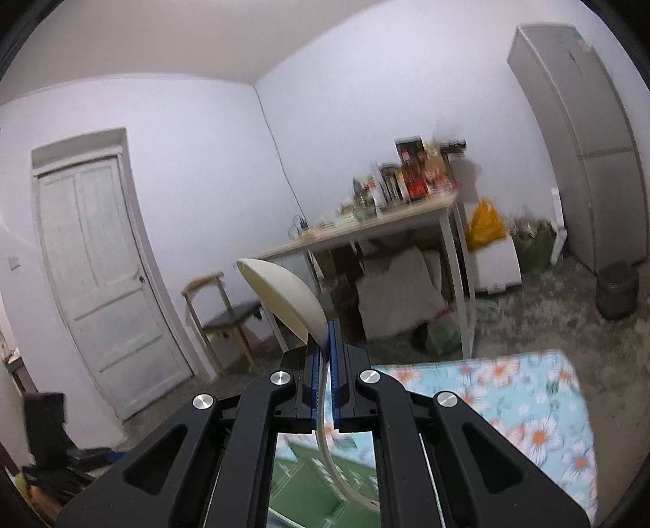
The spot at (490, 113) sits 1348 mm from the camera.
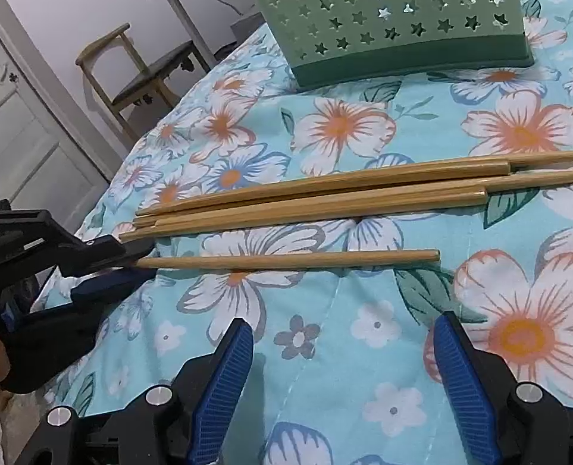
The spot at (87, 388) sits 169 mm from the camera.
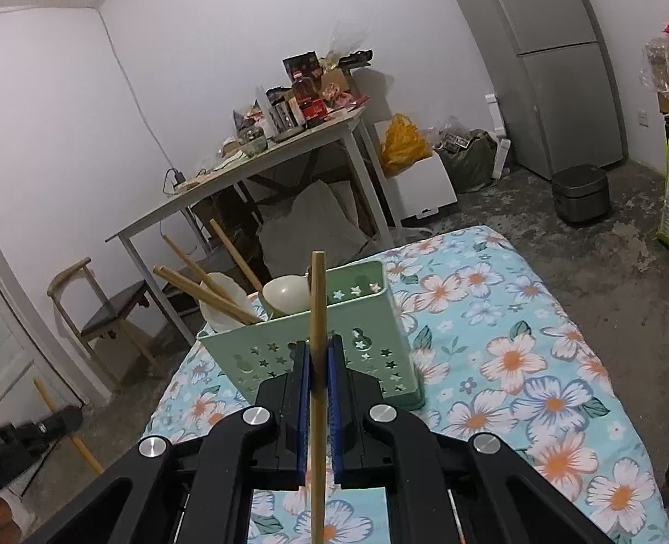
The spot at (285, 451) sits 69 mm from the camera.
